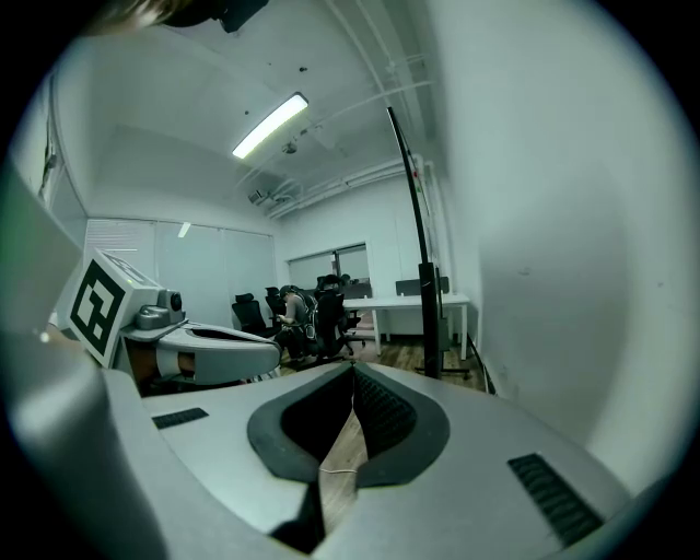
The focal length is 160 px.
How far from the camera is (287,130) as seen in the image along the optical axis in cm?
208.3

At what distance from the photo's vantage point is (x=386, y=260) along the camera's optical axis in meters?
2.778

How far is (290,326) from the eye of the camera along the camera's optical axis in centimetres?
166.4

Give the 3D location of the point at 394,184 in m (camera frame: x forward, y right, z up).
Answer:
(2.674, 0.755, 1.718)

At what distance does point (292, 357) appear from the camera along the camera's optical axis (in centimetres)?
226.0

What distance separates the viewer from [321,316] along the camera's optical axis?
165.8 centimetres

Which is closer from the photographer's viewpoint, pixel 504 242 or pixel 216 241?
pixel 504 242

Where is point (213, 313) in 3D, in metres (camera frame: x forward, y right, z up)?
(2.390, -2.435, -0.586)

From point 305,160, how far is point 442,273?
334.8 centimetres

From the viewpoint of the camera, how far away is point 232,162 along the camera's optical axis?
258.7 centimetres

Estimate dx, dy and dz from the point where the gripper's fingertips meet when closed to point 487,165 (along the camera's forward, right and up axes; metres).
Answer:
(0.706, 0.939, 0.844)

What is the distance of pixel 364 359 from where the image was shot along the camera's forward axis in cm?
215.8

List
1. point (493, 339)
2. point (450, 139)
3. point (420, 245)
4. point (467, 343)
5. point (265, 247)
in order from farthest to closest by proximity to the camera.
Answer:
point (265, 247)
point (467, 343)
point (450, 139)
point (493, 339)
point (420, 245)

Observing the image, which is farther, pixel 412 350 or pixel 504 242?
pixel 412 350

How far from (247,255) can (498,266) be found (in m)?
3.902

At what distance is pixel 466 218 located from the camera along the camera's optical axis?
1.703m

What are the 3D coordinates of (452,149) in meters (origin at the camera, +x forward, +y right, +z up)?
(1.504, 1.209, 1.582)

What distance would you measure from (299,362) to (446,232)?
296.6 centimetres

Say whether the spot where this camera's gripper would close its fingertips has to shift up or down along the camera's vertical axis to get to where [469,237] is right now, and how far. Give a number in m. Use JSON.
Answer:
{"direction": "up", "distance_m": 0.561}

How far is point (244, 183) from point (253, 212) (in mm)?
724

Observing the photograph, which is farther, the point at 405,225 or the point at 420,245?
the point at 405,225

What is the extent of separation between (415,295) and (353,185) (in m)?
2.173

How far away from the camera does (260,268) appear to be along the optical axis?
3328 mm

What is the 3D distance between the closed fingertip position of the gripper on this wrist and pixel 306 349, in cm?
179.8

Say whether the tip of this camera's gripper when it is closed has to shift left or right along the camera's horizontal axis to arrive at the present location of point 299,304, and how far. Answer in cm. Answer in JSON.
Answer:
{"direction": "left", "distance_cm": 59.8}

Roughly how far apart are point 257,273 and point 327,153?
284.0 cm

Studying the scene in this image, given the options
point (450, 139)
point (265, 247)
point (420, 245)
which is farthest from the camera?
point (265, 247)
